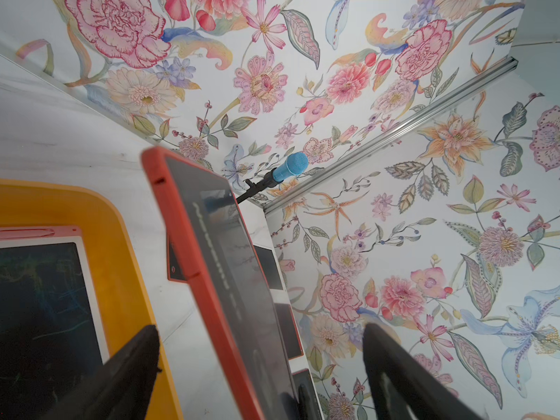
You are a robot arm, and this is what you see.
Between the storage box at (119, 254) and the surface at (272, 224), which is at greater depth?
The surface at (272, 224)
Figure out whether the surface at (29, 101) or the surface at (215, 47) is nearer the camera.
The surface at (29, 101)
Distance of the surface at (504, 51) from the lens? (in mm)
Around 765 millimeters
